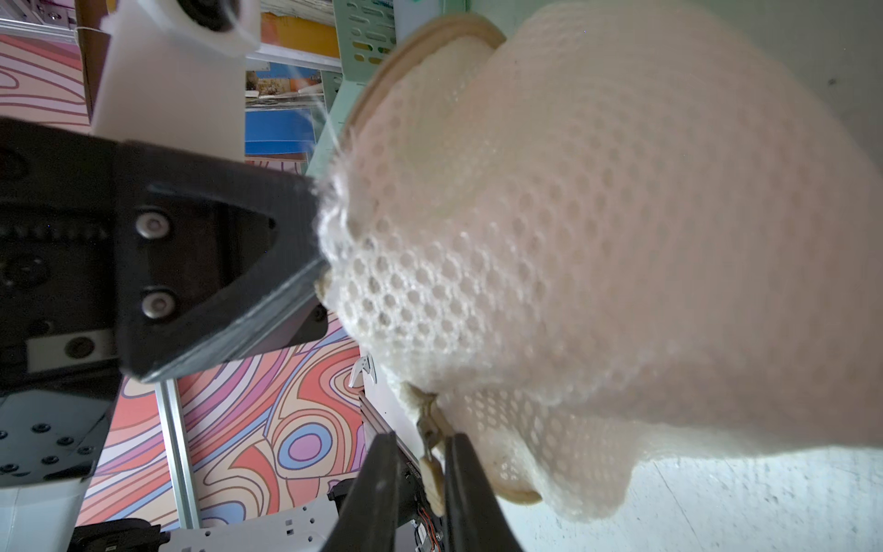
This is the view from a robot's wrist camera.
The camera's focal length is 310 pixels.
1. In the approach direction, what's the distance between the fingertips and the green plastic basket @ (363, 18) (centimeters)?
33.0 cm
2. What planar move lines the claw up with the green plastic basket @ (363, 18), no forward motion (centimeters)?
left by 6.9 cm, then up by 16.6 cm
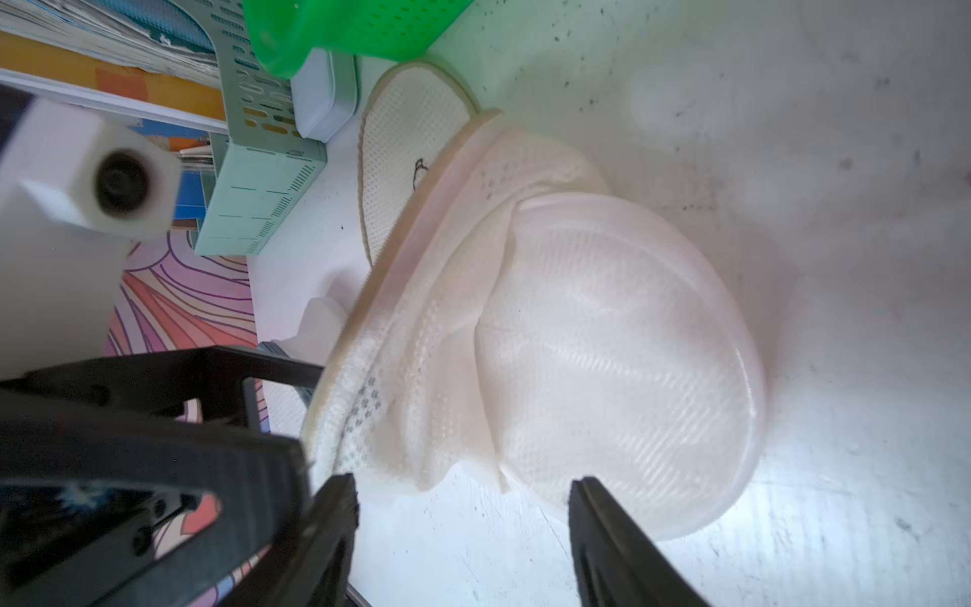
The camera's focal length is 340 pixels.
3. In the approach direction, what's the distance between the fingertips and the green plastic basket @ (376, 28) (centimeters)?
18.5 cm
4. What planar move lines the claw up with the green plastic basket @ (376, 28), no forward motion (centimeters)?
left by 5.8 cm, then up by 13.4 cm
